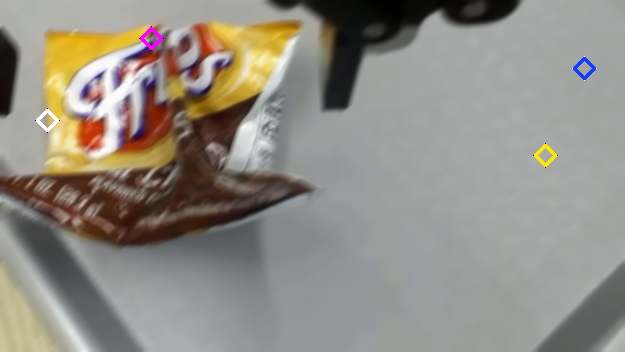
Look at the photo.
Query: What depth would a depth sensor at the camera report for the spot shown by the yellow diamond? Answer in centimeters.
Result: 24.9
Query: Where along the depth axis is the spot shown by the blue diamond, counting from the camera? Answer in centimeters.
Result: 26.1
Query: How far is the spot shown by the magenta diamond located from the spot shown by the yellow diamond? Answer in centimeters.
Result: 17.6
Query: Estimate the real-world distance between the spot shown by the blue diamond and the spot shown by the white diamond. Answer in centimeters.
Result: 24.1
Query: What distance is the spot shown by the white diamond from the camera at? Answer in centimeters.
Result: 24.7
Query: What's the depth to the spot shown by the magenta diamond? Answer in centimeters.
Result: 24.0
